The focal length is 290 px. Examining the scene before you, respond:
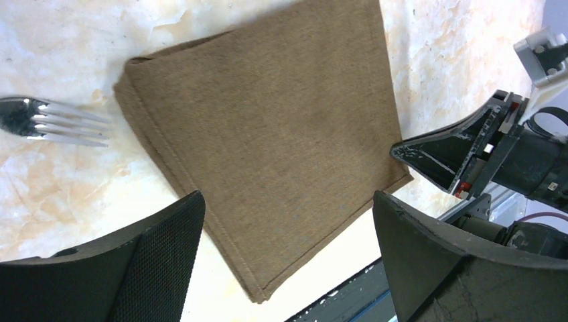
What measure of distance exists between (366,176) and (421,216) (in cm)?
23.4

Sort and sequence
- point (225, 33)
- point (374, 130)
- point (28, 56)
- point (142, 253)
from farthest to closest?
point (374, 130)
point (225, 33)
point (28, 56)
point (142, 253)

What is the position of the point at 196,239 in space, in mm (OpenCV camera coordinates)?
(-43, 37, 135)

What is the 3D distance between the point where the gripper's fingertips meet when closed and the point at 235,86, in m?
0.120

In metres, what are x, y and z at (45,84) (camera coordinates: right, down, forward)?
(-0.142, -0.044, 0.166)

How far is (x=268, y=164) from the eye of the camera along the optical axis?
26.2cm

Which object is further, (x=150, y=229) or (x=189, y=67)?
(x=189, y=67)

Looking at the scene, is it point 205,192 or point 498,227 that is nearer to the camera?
point 205,192

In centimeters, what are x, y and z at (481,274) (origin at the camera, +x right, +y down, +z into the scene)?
(4.4, 2.6, 6.5)

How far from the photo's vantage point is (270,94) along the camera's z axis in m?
0.248

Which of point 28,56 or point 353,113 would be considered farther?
point 353,113

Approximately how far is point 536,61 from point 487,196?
38.0 cm

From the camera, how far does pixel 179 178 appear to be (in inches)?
8.74

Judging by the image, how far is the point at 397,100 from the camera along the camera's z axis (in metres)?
0.345

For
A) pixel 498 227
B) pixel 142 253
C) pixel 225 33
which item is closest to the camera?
pixel 142 253

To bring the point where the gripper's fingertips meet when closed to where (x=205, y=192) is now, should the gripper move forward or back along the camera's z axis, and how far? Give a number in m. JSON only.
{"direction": "forward", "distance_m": 0.087}

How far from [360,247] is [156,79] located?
0.299 m

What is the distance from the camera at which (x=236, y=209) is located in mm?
256

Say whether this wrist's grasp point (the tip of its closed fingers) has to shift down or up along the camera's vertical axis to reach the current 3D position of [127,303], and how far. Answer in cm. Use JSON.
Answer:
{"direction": "down", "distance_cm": 1.9}

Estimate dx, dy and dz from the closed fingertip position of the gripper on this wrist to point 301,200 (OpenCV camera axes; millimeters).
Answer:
(13, 21, 144)

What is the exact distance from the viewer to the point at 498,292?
0.060 m

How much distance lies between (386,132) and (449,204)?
0.763 ft

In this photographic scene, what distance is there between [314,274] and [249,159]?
166 millimetres

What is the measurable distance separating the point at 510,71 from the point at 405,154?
0.331 m

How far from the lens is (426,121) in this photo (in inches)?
15.25

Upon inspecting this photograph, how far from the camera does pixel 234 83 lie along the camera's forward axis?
0.752 ft

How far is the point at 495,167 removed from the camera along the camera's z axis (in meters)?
0.258
